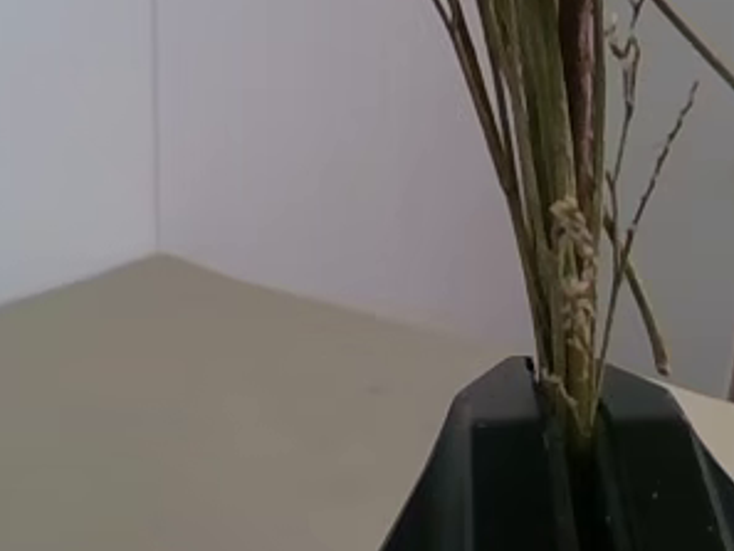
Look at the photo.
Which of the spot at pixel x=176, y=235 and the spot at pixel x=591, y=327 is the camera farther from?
the spot at pixel x=176, y=235
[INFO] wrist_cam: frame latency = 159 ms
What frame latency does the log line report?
159 ms
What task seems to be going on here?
The gripper seems to be holding or picking up a bunch of plant stems.
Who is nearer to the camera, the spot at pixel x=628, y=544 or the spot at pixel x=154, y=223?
the spot at pixel x=628, y=544
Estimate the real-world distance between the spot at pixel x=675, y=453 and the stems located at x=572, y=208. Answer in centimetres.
~2.1 centimeters
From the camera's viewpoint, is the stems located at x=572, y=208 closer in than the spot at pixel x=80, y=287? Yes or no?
yes
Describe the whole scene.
A bunch of thin, dry-looking brown and green stems stands upright between two dark gripper fingers at the lower right. Behind it is a plain beige surface that meets pale walls at a corner. The rest of the view is mostly empty.
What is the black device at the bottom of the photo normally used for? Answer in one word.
Gripping
